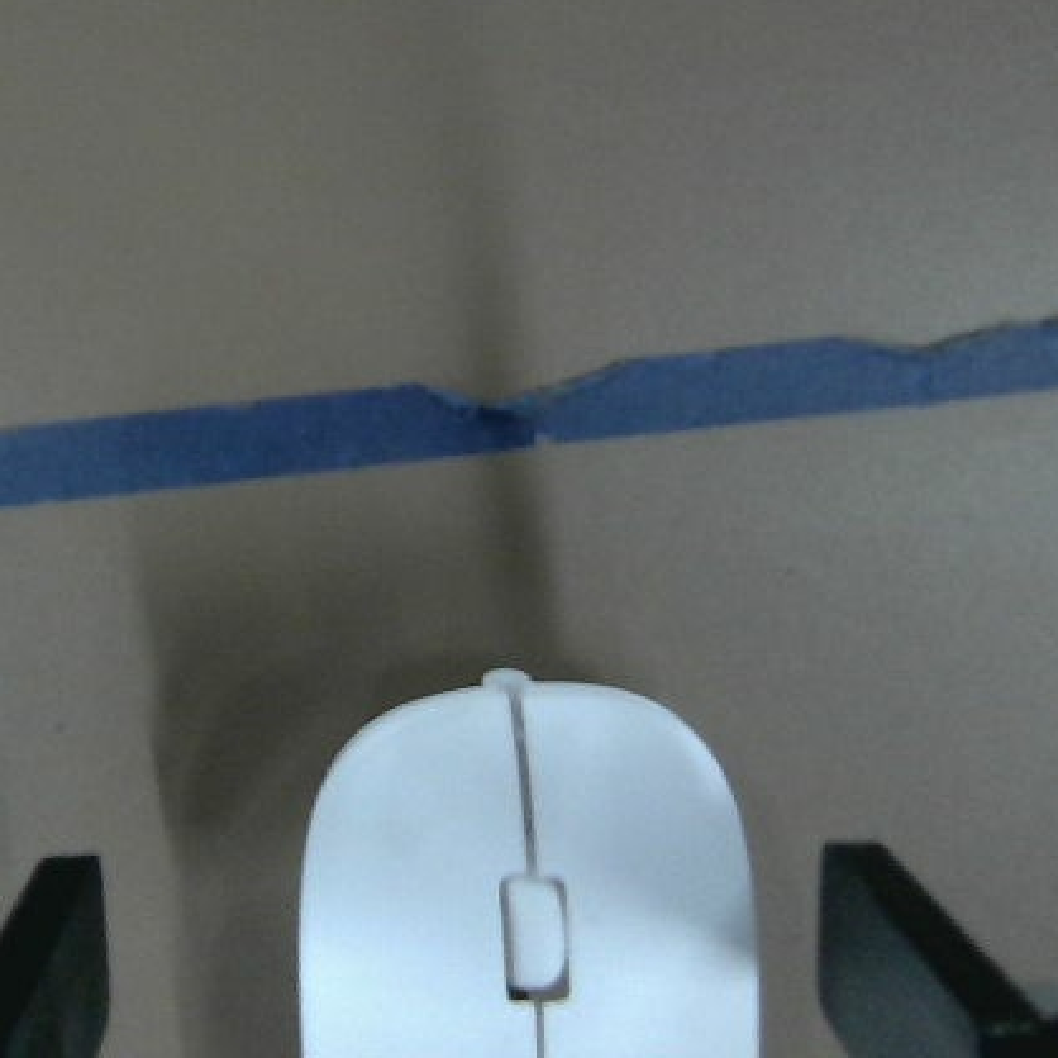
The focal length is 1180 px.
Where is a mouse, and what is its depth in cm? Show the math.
Pixel: (527, 861)
Endpoints: (302, 864), (747, 864)
Size in the image = 747 − 302 = 445 px
Actual size ≈ 5.5 cm
Distance = focal length × actual size / size in the image = 1180 × 5.5 / 445 = 14.6 cm
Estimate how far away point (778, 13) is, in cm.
14.1
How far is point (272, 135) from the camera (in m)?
0.139
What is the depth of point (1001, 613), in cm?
16.2
